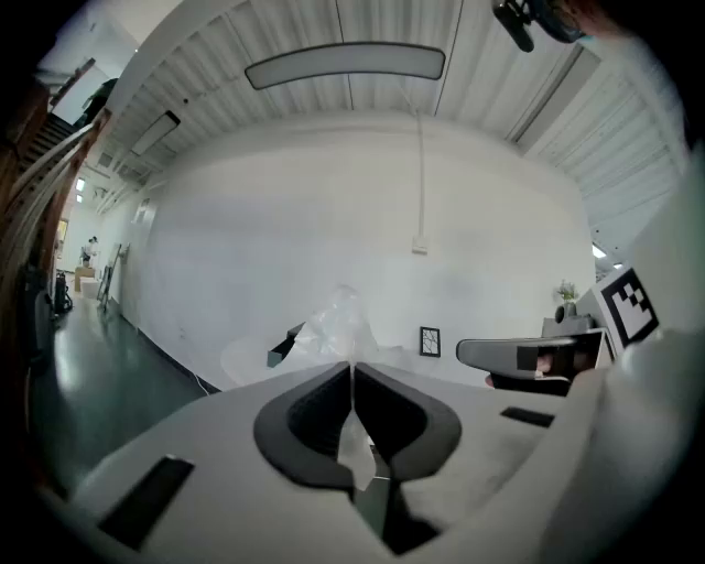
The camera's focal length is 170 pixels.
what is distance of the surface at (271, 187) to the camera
101.9 cm

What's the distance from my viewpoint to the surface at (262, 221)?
99.7 cm

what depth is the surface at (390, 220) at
91.3 cm

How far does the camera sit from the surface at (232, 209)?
103.9 cm

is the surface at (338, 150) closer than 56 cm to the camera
no

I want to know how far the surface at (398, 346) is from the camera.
83.4 cm

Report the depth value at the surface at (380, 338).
86.0 cm

